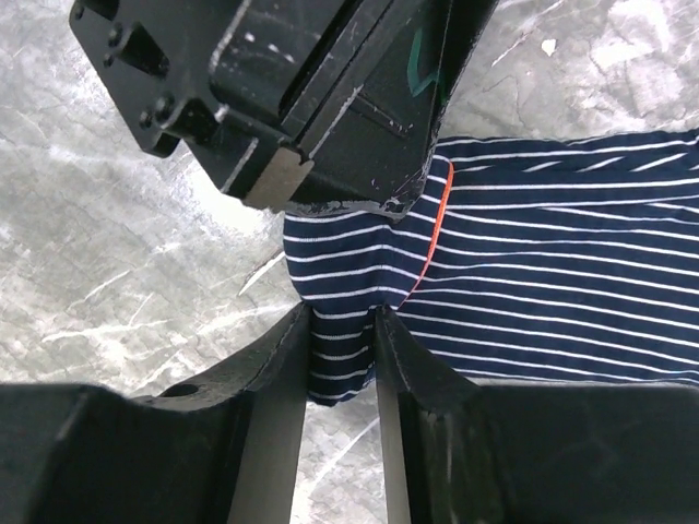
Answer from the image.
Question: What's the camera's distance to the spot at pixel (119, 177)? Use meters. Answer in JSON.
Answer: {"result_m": 0.164}

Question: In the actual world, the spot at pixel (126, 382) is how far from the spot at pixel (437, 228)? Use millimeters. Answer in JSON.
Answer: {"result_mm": 144}

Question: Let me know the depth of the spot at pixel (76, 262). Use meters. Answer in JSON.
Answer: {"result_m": 0.170}

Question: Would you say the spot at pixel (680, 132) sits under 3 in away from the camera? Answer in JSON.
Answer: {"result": false}

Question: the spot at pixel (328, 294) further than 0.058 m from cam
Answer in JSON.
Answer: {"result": true}

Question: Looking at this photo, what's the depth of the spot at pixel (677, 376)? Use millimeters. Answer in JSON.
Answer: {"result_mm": 164}

